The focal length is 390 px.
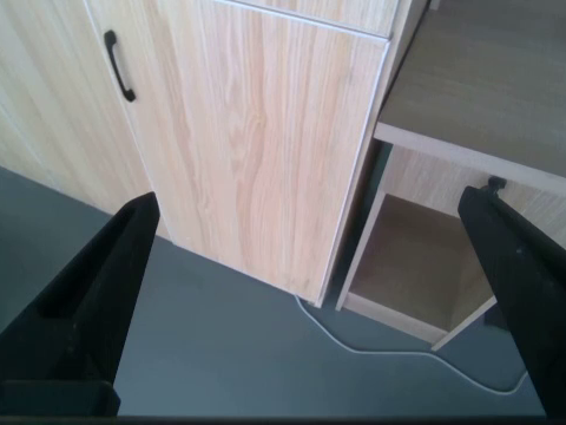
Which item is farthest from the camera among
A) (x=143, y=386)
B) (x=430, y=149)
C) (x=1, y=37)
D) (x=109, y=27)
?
(x=143, y=386)

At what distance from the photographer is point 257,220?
804mm

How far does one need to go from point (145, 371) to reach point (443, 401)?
29.86 inches

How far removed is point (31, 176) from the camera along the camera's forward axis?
44.33 inches

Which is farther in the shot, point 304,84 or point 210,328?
point 210,328

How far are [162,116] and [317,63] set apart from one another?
12.44 inches

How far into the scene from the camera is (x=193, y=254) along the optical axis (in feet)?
3.869

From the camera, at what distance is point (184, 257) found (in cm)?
117.1

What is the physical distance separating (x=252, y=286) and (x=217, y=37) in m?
0.760

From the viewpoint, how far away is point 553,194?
1.672ft

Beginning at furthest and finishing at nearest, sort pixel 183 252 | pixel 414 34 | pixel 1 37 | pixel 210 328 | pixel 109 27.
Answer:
pixel 183 252
pixel 210 328
pixel 1 37
pixel 414 34
pixel 109 27

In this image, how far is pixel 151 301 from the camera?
1083 millimetres

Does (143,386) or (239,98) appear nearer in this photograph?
(239,98)

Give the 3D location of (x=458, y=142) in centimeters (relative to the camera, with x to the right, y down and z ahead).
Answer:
(22.1, -8.8, 50.1)

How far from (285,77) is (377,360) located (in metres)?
0.796

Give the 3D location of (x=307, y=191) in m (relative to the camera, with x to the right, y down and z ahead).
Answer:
(0.040, -0.033, 0.677)

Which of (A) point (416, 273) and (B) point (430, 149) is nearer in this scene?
(B) point (430, 149)

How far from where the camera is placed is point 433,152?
517mm

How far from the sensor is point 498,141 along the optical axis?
50.6cm

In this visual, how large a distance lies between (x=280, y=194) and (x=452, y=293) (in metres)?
0.567

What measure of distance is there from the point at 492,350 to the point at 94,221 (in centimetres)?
123.4

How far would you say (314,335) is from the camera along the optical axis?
1047 millimetres

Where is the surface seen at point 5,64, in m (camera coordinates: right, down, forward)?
(-0.548, -0.292, 0.747)
